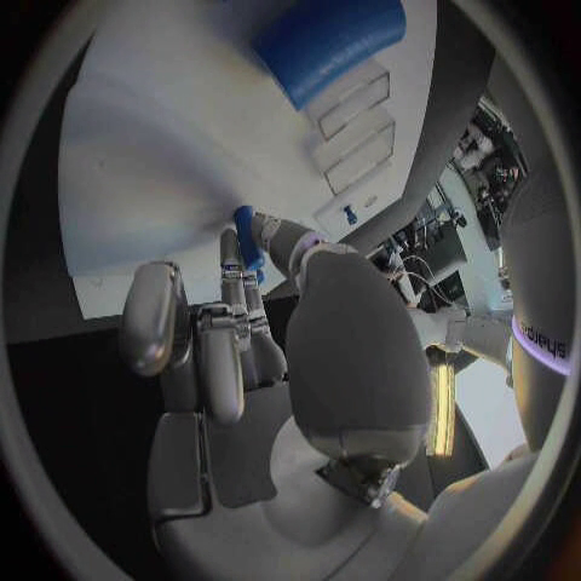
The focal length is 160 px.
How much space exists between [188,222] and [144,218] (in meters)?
0.035

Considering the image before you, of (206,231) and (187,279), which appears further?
(187,279)

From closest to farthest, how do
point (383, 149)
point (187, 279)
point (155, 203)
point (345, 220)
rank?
1. point (155, 203)
2. point (383, 149)
3. point (187, 279)
4. point (345, 220)

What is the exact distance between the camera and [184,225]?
0.112 m

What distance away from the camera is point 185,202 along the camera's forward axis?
9.6cm

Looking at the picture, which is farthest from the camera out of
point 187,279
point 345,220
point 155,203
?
point 345,220

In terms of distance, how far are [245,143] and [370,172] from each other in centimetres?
15.1

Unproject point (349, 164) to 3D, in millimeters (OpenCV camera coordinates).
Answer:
(52, -82, 112)

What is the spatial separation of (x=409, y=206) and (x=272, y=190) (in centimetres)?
44.2

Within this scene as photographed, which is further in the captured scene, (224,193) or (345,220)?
(345,220)

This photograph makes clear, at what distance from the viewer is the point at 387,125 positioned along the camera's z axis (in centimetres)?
8.3

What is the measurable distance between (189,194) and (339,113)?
10.6 cm

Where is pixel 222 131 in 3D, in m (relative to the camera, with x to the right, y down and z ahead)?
(-0.035, -0.070, 0.070)

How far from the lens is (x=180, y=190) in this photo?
0.086m

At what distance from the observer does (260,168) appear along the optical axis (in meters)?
0.105

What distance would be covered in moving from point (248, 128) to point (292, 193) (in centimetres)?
7.3

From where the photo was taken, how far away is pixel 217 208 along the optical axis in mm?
118

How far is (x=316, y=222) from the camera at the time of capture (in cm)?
20.9

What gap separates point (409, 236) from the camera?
728mm

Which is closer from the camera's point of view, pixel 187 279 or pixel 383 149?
pixel 383 149

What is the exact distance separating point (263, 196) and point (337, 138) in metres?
0.071

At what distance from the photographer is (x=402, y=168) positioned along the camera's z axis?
0.173 metres

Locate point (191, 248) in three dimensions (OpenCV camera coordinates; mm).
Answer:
(-90, -32, 140)
